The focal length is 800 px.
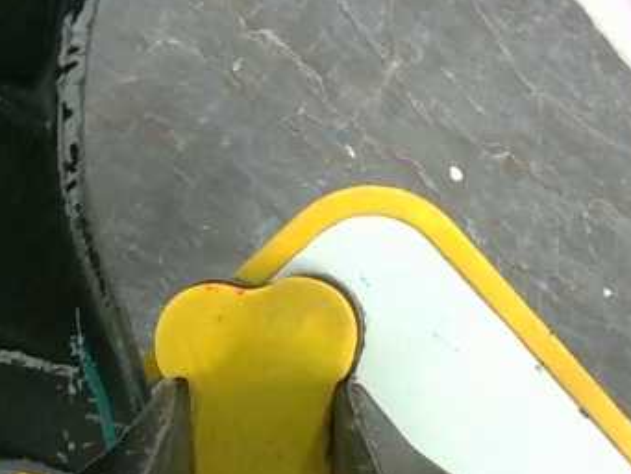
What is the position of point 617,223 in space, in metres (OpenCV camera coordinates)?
(0.151, -0.006, 0.412)

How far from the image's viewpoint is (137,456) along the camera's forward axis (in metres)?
0.100

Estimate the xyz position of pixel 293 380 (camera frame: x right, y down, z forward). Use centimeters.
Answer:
(-0.4, 2.6, 14.0)

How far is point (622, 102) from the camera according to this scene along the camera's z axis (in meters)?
0.444

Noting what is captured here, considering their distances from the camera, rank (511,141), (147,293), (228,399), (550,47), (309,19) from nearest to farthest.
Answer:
(228,399)
(147,293)
(309,19)
(511,141)
(550,47)

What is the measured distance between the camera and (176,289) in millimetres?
288

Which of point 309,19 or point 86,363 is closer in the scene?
point 86,363

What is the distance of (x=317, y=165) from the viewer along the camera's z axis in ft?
1.102

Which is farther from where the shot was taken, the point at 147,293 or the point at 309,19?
the point at 309,19

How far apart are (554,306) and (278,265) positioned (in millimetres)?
251

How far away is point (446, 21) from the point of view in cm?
40.0

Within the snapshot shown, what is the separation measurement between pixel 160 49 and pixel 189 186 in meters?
0.057

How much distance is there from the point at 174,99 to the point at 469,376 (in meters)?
0.201

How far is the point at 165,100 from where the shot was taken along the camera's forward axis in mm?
312

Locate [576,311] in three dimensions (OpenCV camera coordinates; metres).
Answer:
(0.122, 0.036, 0.380)

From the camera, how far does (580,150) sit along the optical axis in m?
0.416

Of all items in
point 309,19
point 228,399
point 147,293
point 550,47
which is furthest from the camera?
point 550,47

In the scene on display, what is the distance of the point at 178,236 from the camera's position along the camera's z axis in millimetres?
296

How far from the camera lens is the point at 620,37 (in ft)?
1.514

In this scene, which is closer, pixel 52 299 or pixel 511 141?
pixel 52 299

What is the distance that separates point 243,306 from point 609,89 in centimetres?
35.9

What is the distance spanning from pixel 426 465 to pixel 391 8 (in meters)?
0.314

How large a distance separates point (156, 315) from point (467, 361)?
158 mm
